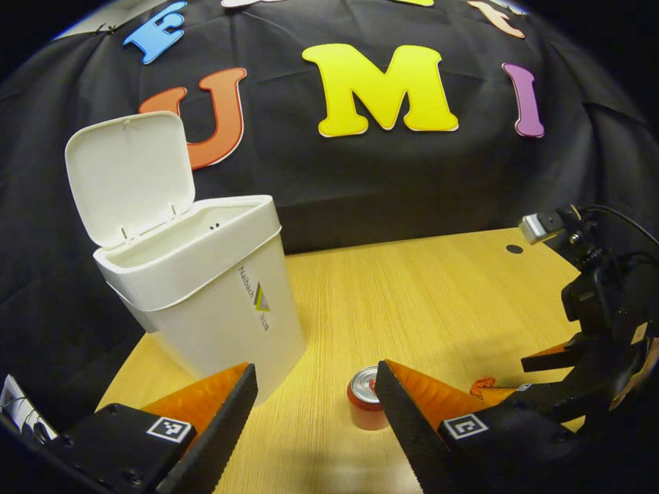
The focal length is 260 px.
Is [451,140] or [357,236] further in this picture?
[357,236]

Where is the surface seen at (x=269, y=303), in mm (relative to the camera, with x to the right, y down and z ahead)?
(-69, 73, 277)

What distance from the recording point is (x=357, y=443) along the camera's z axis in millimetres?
210

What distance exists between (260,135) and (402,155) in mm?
324

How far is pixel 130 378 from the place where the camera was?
30.3 cm

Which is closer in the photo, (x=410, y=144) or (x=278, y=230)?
(x=278, y=230)

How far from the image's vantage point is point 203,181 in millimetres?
536

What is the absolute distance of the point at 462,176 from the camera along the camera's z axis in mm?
556

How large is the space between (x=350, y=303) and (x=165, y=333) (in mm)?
357

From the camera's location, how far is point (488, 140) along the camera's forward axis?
505 mm

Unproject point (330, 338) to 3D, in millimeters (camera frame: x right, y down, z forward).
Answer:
(2, 172, 394)

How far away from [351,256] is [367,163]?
0.879ft

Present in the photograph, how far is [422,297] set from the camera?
18.06 inches

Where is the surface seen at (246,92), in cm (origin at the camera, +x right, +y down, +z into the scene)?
(-18.4, -40.9, 45.8)

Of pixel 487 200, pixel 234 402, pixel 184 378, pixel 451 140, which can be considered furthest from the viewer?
pixel 487 200

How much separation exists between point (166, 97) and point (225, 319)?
2.169ft

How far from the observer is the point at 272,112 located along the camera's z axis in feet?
1.574

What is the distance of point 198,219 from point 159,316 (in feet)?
0.745

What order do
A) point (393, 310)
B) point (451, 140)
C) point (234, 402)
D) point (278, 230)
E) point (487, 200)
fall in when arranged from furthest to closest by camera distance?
1. point (487, 200)
2. point (451, 140)
3. point (393, 310)
4. point (278, 230)
5. point (234, 402)

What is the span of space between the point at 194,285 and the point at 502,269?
23.58 inches

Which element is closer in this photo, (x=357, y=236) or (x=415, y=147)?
(x=415, y=147)

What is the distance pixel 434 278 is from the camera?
1.667 feet

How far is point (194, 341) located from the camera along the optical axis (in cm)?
19.0
